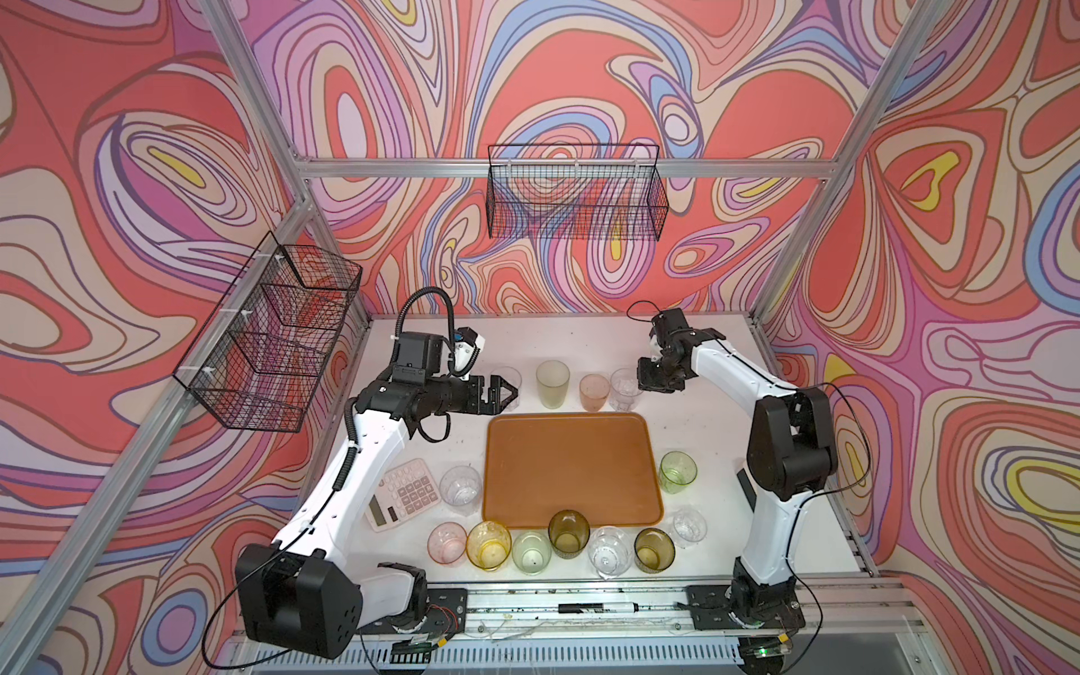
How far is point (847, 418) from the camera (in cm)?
91.1
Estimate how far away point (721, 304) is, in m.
1.264
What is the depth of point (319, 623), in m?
0.393
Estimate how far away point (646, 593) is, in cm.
78.4
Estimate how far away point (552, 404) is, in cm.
100.7
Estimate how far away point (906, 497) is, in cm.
76.1
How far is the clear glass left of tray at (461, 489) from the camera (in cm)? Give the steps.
Physical size ≈ 9.7 cm
Edges: (445, 505), (477, 473)
Apparent size = sqrt((477 - 445)^2 + (505 - 473)^2) = 45 px
Focal length ≈ 410 px
Depth = focal length * physical size / apparent size = 410 * 9.7 / 45 = 88.4 cm
